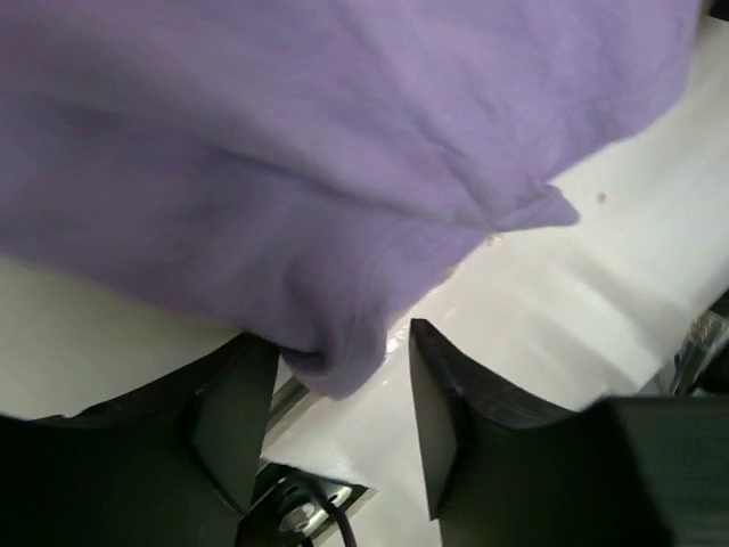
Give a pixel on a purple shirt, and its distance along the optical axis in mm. (343, 171), 102 mm
